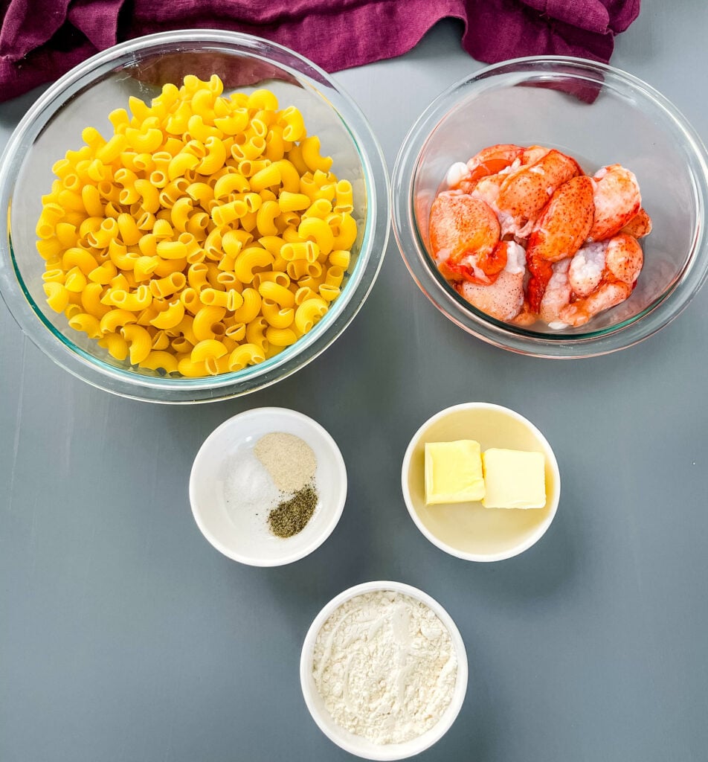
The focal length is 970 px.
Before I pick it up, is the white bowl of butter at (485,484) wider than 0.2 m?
No.
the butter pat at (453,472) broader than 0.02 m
Yes.
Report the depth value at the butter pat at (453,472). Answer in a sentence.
The camera is separated from the butter pat at (453,472) by 0.543 m.
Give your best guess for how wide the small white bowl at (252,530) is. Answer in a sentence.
The width of the small white bowl at (252,530) is 0.093 m.
